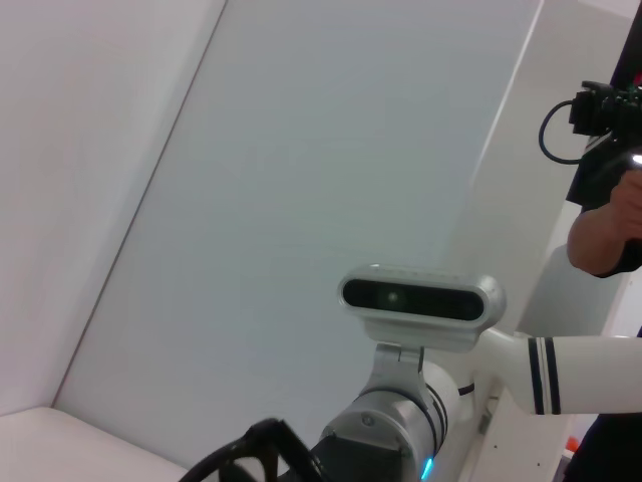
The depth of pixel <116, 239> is 773 millimetres.
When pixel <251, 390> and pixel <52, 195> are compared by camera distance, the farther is pixel <251, 390>.
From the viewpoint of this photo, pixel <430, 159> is 739 millimetres away.
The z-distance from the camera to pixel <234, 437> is 750 millimetres.
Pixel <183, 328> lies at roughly 769 millimetres from the camera.
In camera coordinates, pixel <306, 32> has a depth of 779 millimetres.
